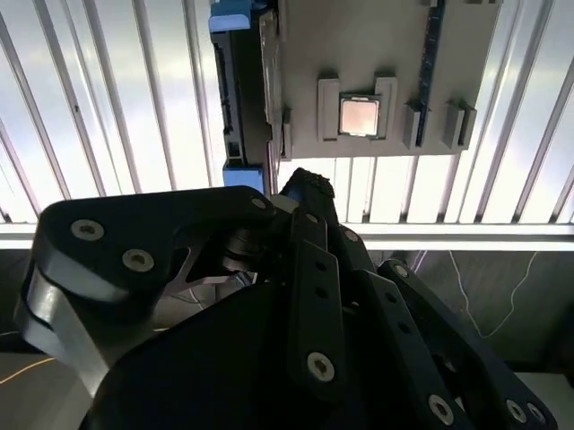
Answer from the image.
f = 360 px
Please tell me the depth of the disk @ (239, 90) as seen from the camera. [millimeters] Roughly is fine. Digits only.
164

What depth does the camera see the small square processor chip @ (360, 116) at? [millimeters] Roughly is fine. Digits only.
306

Depth of the surface at (285, 93) from the viewer? [millimeters] Roughly is fine. Digits only.
304

Depth estimate for the holder @ (359, 45), please. [millimeters] Roughly is fine. Digits only.
283

i need the depth for the surface at (310, 106)
[millimeters] Roughly is fine. Digits only.
310

Compute the depth of the surface at (387, 125) in camera coordinates. [millimeters] Roughly is fine. Digits only.
309

How far into the scene is the surface at (449, 117), counting from the camera? [millimeters] Roughly is fine. Digits only.
305

